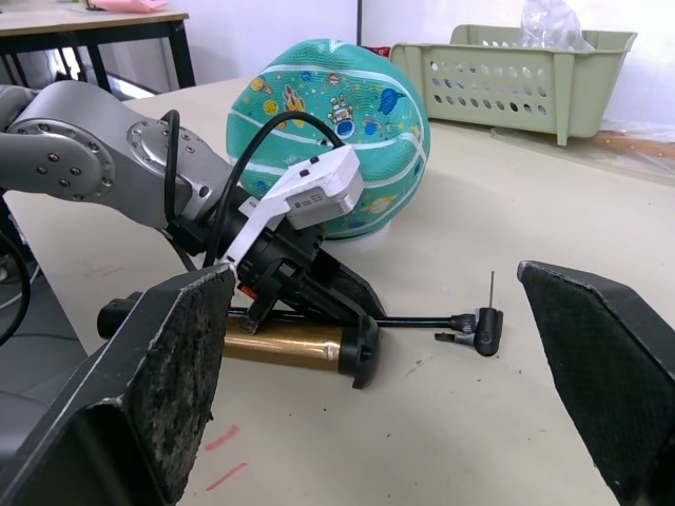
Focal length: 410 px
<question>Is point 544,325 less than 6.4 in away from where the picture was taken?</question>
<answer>Yep.</answer>
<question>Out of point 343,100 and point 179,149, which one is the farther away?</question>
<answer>Point 343,100.</answer>
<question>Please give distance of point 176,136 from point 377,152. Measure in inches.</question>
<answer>Approx. 5.4 in.</answer>
